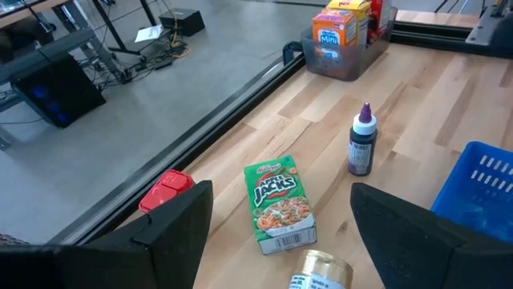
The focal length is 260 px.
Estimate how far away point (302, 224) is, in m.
0.303
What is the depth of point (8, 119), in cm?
264.5
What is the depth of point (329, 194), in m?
0.370
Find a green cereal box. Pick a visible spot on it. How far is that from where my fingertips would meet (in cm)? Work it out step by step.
Where the fingertips would meet: pixel (282, 192), depth ≈ 11.0 cm
Green cereal box: pixel (278, 201), depth ≈ 33.1 cm
Forward = object depth - fingertip depth = 33.1 - 11.0 = 22.1 cm
Right of the fingertips ≈ 1.5 cm
Down from the fingertips ≈ 5.1 cm
Straight-line distance = sqrt(forward^2 + right^2 + down^2) = sqrt(22.1^2 + 1.5^2 + 5.1^2) = 22.7 cm
